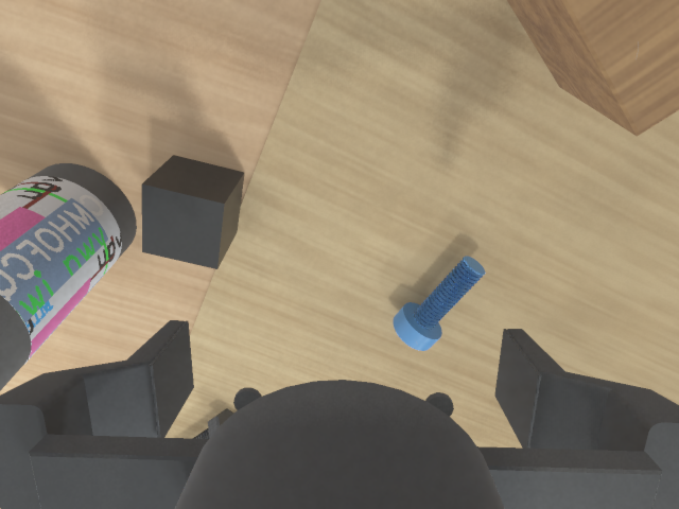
The depth of the bolt near (425, 317) is 208 mm.
A straight line from the bolt near (425, 317) to the cube near (191, 211) would be 113 mm long.
From the viewpoint of this photo, the cube near (191, 211) is 170 mm away.
In this image, the depth of the point at (553, 319) is roughly 224 mm.
The point at (518, 207) has a depth from the camera of 193 mm.
The direct distance between the point at (590, 212) and the point at (203, 33) works out to 173 mm.
